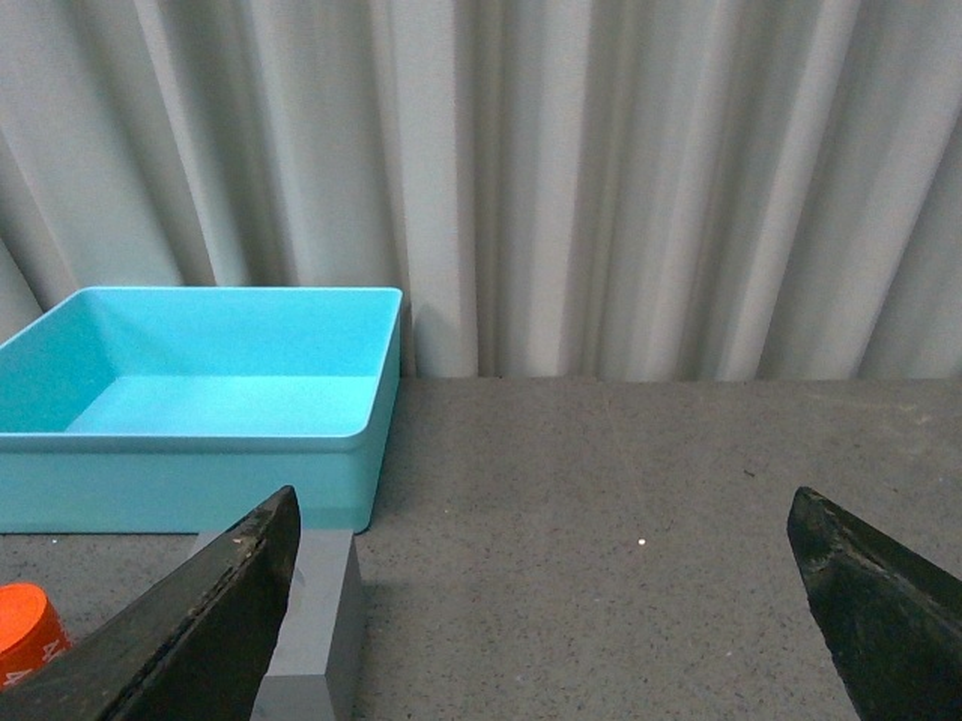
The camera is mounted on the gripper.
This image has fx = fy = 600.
Operator: if the hand moves 200 millimeters straight ahead, does it still fall short of the orange cylinder @ (27, 633)
Robot: No.
Operator: In the wrist-mounted camera's picture, how far above or below the tool's aim does the orange cylinder @ (27, 633) appear?
Robot: Down by 184 millimeters.
Operator: How far laterally do the gripper fingers have to travel to be aligned with the orange cylinder @ (27, 633)?
Robot: Left by 227 millimeters.
